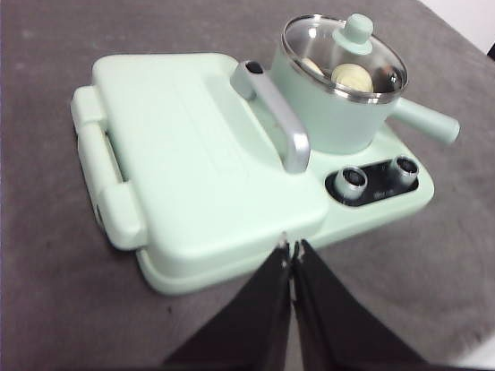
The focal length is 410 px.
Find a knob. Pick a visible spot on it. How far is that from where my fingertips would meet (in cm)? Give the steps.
Where the fingertips would meet: at (296, 254), depth ≈ 12.3 cm
Knob: at (351, 180), depth ≈ 43.8 cm
Forward = object depth − fingertip depth = 43.8 − 12.3 = 31.5 cm
Right of the fingertips ≈ 6.2 cm
Down from the fingertips ≈ -0.3 cm
Total distance = √(forward² + right² + down²) = √(31.5² + 6.2² + (-0.3)²) = 32.1 cm
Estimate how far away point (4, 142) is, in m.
0.419
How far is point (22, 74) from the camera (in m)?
0.490
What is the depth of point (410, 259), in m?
0.480
